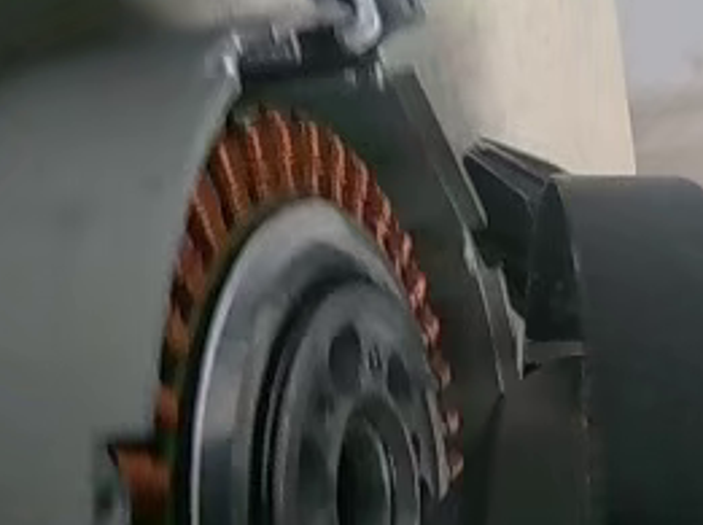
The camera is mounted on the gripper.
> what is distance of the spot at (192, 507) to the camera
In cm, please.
approximately 7.4 centimeters
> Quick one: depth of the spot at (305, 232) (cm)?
approximately 9.5 centimeters
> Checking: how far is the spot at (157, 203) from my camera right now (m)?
approximately 0.071 meters
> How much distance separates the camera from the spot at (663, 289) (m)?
approximately 0.082 meters
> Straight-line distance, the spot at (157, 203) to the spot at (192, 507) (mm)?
approximately 21 millimeters
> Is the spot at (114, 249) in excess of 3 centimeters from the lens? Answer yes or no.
yes
